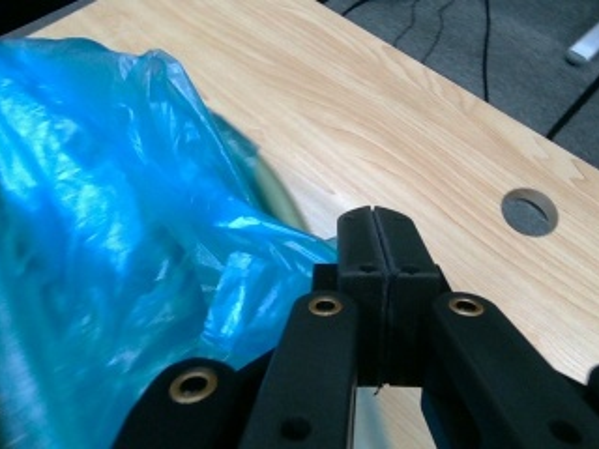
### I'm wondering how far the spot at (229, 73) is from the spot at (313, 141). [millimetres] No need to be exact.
134 millimeters.

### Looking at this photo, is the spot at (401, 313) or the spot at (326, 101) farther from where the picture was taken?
The spot at (326, 101).

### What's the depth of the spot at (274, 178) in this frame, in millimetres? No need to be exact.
382 millimeters.

